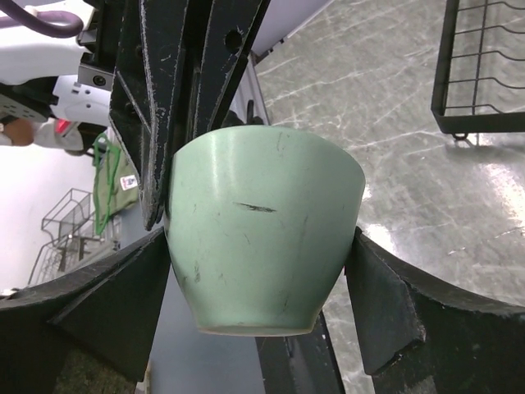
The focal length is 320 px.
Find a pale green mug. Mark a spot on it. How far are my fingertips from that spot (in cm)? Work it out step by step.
Where the fingertips would meet: at (257, 235), depth ≈ 14.9 cm
Pale green mug: at (265, 197), depth ≈ 10.2 cm
Ahead = object depth - fingertip depth = 10.2 - 14.9 = -4.7 cm
Right of the fingertips ≈ 0.4 cm
Down from the fingertips ≈ -1.8 cm
Straight-line distance = √(ahead² + right² + down²) = √((-4.7)² + 0.4² + (-1.8)²) = 5.0 cm
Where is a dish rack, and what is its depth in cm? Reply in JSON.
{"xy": [477, 100], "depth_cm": 38.8}
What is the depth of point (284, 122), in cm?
59.5
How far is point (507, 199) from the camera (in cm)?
35.3
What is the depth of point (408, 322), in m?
0.07
